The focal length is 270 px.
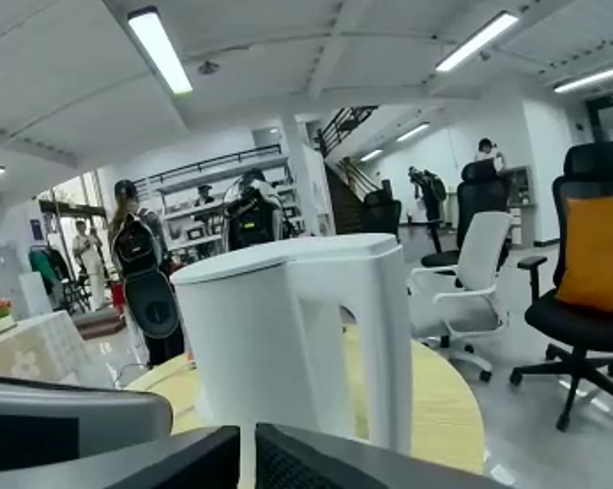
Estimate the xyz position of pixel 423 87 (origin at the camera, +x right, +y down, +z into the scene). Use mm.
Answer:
(1971, -2593, 4225)

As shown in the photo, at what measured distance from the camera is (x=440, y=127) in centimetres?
469.8

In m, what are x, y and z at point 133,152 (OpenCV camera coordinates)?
(-2.523, -1.505, 3.493)

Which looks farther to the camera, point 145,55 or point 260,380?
point 145,55

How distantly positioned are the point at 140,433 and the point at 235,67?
356.5cm

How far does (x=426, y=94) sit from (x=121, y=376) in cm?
565.2

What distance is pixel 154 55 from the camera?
5.626 ft

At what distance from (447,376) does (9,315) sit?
6.343 ft

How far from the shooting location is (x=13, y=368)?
0.659 m

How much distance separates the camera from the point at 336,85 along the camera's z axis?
12.763ft

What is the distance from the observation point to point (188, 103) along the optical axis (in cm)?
322.4

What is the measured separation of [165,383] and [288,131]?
4035mm

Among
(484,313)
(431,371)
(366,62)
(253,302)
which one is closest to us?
(253,302)

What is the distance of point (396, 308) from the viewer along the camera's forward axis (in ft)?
0.435

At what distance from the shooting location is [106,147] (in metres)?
3.385

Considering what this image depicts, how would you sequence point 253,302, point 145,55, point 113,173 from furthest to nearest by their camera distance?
point 113,173
point 145,55
point 253,302

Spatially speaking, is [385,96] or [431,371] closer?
[431,371]

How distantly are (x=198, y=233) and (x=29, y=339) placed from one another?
2.668 meters

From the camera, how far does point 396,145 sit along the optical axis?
5.297 meters

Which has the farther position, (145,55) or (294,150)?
(294,150)

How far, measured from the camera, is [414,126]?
4969 millimetres

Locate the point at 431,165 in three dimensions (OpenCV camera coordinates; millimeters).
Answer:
(2253, -1444, 4796)

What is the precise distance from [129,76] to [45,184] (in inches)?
110.47
